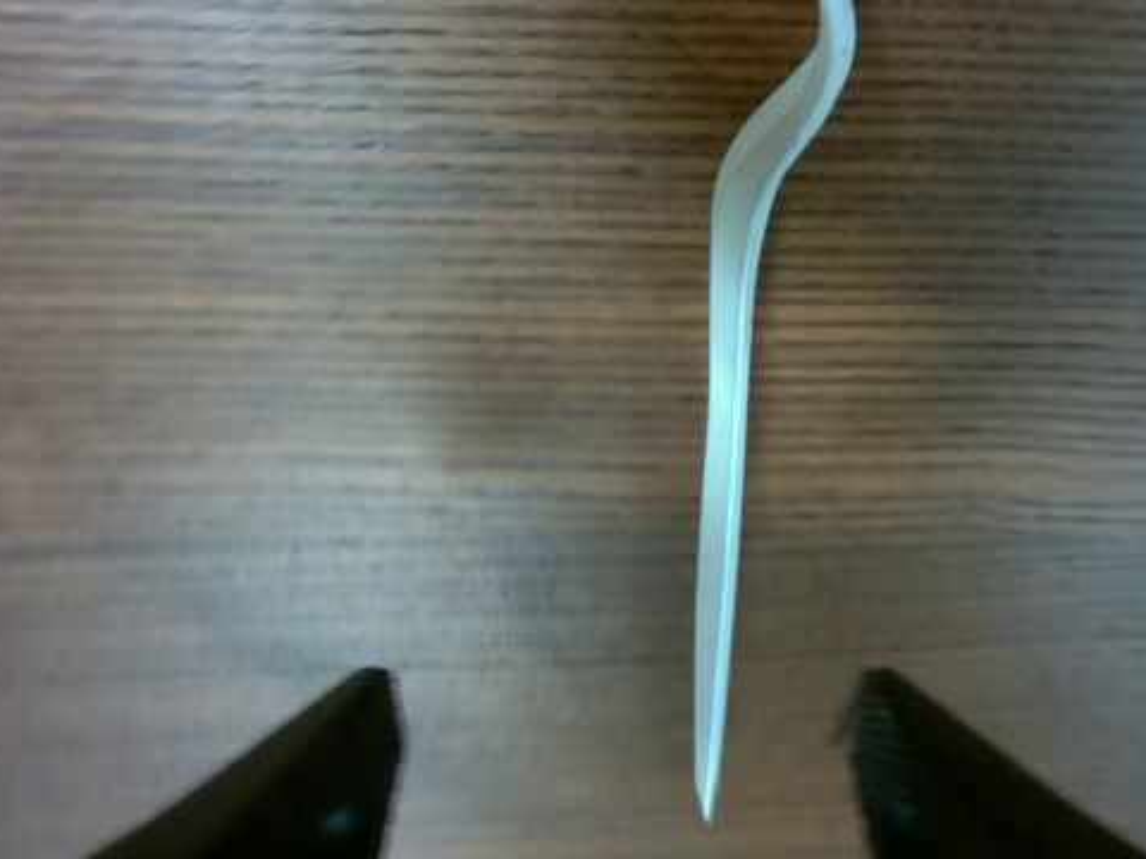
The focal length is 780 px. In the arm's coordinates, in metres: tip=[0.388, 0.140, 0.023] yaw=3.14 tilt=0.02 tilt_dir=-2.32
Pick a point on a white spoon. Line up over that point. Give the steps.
White spoon: at (779, 132)
Going straight down, the gripper lands at: (625, 550)
Offset right in the picture ~ 0.020 m
Offset up in the picture ~ 0.063 m
Picture right, in the arm's axes = (cos(yaw), sin(yaw)) = (cos(3.14), sin(3.14)) = (-1.000, 0.002)
Picture up, in the arm's axes = (-sin(yaw), cos(yaw)) = (-0.002, -1.000)
Move = offset right * picture right + offset up * picture up = 0.020 * (-1.000, 0.002) + 0.063 * (-0.002, -1.000) = (-0.020, -0.063) m
Target = tip + move = (0.388, 0.140) + (-0.020, -0.063) = (0.368, 0.077) m
Length of the move = sqrt((-0.020)**2 + (-0.063)**2) = 0.066 m
Lined up already (within 0.02 m)? 0.066 >= 0.02, so no
